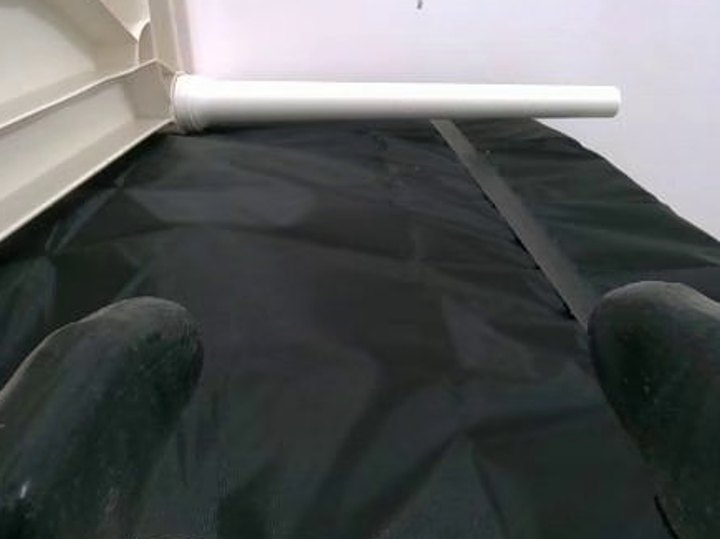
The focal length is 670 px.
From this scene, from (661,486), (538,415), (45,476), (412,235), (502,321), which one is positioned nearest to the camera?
(45,476)

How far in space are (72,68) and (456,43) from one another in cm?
33.9

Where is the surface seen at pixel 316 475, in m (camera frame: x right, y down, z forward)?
(-0.012, 0.057, 0.188)

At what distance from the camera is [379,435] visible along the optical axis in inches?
8.08

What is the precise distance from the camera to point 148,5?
555 millimetres

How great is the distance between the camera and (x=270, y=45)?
59.4 centimetres

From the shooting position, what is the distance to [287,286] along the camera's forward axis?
29.6 cm

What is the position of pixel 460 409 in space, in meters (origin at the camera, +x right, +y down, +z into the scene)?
(0.033, 0.045, 0.219)

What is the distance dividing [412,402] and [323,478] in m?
0.047

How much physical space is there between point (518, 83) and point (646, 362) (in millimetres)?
570

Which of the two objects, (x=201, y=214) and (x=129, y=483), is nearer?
(x=129, y=483)

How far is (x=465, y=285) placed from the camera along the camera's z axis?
0.308 meters

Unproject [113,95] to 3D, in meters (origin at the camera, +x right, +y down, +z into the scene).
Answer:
(-0.179, -0.128, 0.473)

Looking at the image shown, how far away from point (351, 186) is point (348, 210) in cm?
4.8

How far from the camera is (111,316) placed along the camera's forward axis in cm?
8.5

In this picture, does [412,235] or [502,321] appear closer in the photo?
[502,321]

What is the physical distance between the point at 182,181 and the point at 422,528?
1.013 feet

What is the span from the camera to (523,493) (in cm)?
18.5

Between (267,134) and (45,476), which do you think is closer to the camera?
(45,476)

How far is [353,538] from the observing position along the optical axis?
16.7cm

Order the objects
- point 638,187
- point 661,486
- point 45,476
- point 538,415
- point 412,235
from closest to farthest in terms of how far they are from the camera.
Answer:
point 45,476 < point 661,486 < point 538,415 < point 412,235 < point 638,187

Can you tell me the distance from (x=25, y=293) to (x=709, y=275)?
319mm

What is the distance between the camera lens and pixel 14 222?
32.5 centimetres
